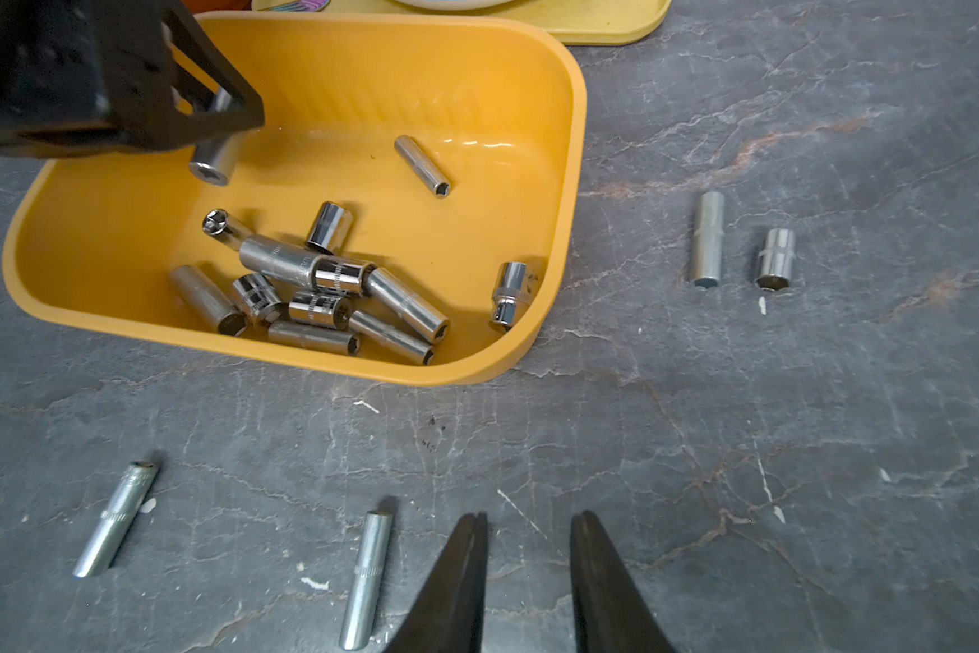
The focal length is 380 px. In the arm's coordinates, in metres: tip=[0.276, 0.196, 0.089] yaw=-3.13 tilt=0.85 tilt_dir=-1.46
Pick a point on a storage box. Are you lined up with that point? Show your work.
Storage box: pixel (574, 155)
Going straight down, the gripper lands at: (550, 509)
Gap right in the image ≈ 0.015 m
Gap up in the image ≈ 0.123 m
Image right, in the arm's axes = (cos(yaw), sin(yaw)) = (cos(-3.13), sin(-3.13)) = (-1.000, -0.012)
Image up, in the arm's axes = (-sin(yaw), cos(yaw)) = (0.012, -1.000)
Move = gap right × image right + gap up × image up = 0.015 × (-1.000, -0.012) + 0.123 × (0.012, -1.000) = (-0.014, -0.123) m
Goal = tip + move = (0.276, 0.196) + (-0.014, -0.123) = (0.262, 0.073) m
Distance to move = √((-0.014)² + (-0.123)²) = 0.124 m
Lined up (within 0.02 m)? 0.124 ≥ 0.02, so no
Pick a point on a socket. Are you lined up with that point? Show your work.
Socket: pixel (212, 155)
Going straight down, the gripper lands at: (550, 509)
Gap right in the image ≈ -0.150 m
Gap up in the image ≈ 0.141 m
Image right, in the arm's axes = (cos(yaw), sin(yaw)) = (cos(-3.13), sin(-3.13)) = (-1.000, -0.012)
Image up, in the arm's axes = (-sin(yaw), cos(yaw)) = (0.012, -1.000)
Move = gap right × image right + gap up × image up = -0.150 × (-1.000, -0.012) + 0.141 × (0.012, -1.000) = (0.152, -0.139) m
Goal = tip + move = (0.276, 0.196) + (0.152, -0.139) = (0.428, 0.057) m
Distance to move = √(0.152² + (-0.139)²) = 0.206 m
Lined up (within 0.02 m)? 0.206 ≥ 0.02, so no
